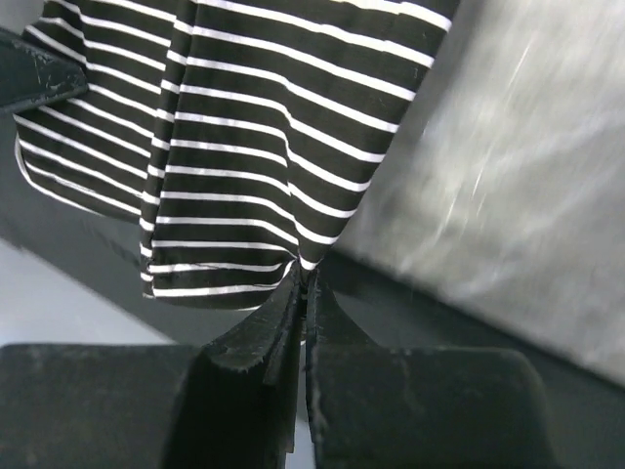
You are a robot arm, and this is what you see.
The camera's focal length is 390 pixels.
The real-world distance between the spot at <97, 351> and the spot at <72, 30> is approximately 19.4 cm.
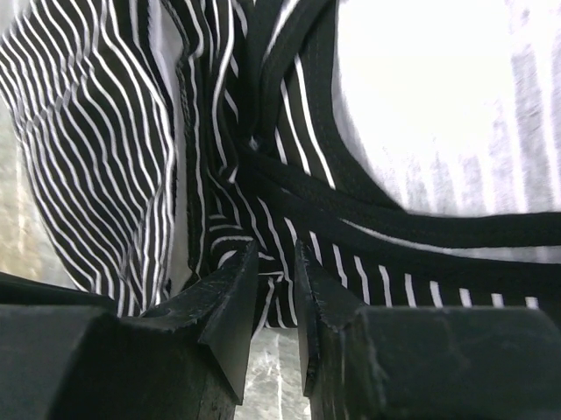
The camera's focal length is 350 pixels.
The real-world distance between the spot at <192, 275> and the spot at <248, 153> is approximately 6.5 cm.
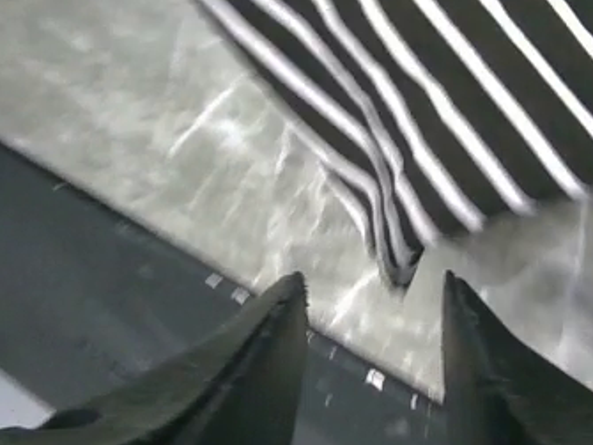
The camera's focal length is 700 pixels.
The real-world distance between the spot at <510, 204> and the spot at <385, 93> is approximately 4.0 cm.
